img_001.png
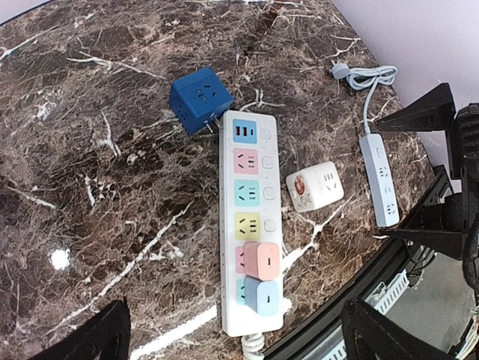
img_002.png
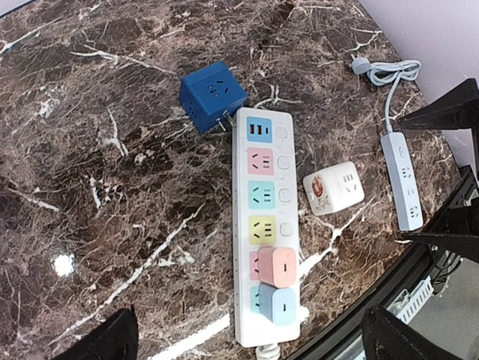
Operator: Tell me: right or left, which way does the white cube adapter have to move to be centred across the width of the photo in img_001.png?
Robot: Left.
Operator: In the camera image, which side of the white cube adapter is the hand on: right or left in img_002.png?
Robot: Left.
